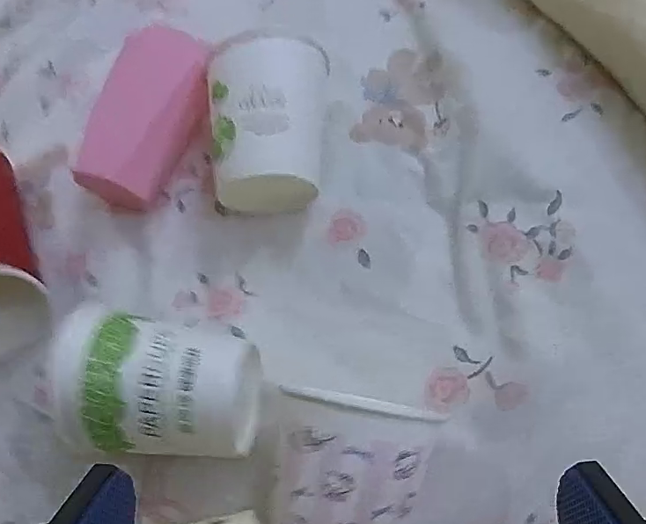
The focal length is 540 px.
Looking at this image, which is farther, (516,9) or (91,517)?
(516,9)

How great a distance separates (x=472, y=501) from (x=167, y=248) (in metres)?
0.208

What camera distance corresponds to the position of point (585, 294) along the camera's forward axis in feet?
0.787

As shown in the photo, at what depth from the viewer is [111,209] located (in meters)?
0.313

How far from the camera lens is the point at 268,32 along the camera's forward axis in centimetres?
26.8

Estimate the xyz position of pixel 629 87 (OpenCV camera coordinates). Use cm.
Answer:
(16.9, -10.3, 25.9)

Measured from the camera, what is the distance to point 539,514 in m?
0.209

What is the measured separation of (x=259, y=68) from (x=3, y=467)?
10.48 inches

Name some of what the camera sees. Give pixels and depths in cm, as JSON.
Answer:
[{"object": "green-banded white cup", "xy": [157, 383], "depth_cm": 21.0}, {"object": "pink faceted cup", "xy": [143, 114], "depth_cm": 28.0}, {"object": "pink-patterned cup", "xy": [350, 488], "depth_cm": 18.3}]

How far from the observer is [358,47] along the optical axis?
329 mm

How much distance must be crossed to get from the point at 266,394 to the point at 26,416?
148mm

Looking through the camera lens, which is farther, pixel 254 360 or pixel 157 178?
pixel 157 178

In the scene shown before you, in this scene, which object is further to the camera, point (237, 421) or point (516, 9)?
point (516, 9)

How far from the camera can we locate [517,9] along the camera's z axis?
309mm

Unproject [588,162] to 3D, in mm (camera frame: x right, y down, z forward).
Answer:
(140, -56, 262)

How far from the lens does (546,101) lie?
10.99 inches

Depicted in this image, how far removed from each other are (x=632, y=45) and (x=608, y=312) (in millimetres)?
145

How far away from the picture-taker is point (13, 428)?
271 millimetres
